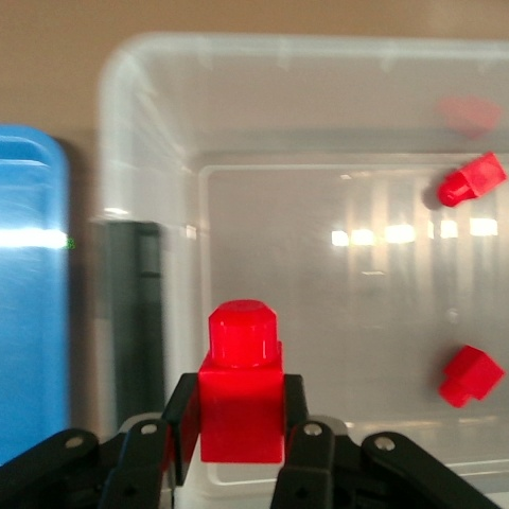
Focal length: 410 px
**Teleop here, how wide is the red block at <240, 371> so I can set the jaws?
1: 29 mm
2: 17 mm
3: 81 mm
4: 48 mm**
1

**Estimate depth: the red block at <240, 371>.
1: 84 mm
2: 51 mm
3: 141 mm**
3

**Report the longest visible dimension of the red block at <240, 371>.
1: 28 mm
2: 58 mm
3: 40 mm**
2

